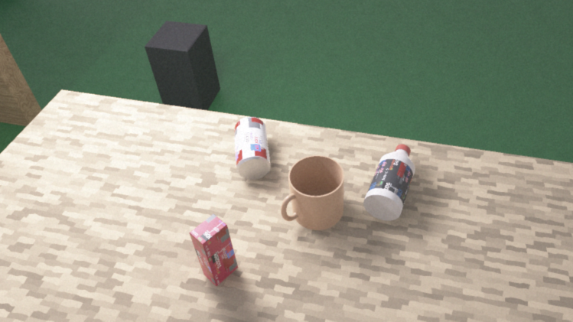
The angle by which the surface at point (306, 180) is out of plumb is 1 deg.
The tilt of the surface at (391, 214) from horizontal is 90 deg.
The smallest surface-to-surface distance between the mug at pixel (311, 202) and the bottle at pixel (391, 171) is 3.6 cm.
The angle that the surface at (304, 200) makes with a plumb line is 1 deg.
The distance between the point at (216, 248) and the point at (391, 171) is 33.7 cm.
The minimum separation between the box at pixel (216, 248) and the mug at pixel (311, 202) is 10.4 cm.
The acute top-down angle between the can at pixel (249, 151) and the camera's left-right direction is 84 deg.
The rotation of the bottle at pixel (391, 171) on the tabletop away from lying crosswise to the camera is 66 deg.
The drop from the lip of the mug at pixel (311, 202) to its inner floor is 9.2 cm.
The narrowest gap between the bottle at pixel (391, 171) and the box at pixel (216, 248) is 24.4 cm.
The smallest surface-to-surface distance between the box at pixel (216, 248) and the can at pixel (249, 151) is 16.9 cm.
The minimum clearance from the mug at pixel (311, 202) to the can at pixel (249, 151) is 7.4 cm.
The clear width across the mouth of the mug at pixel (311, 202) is 9.3 cm.
